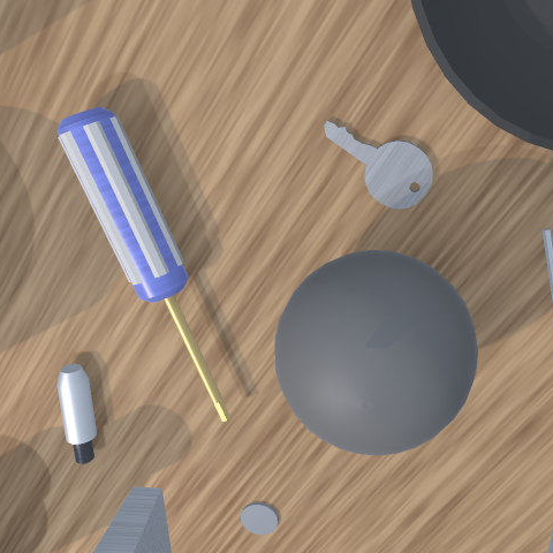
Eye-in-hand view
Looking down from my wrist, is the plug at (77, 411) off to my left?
Yep.
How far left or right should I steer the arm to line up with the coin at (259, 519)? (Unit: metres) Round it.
0.05 m left.
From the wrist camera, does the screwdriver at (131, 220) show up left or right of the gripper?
Left.
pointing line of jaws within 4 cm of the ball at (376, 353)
Yep.
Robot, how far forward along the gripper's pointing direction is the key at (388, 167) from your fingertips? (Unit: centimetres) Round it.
13 cm.
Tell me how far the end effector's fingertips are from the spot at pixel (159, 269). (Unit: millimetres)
137 mm.
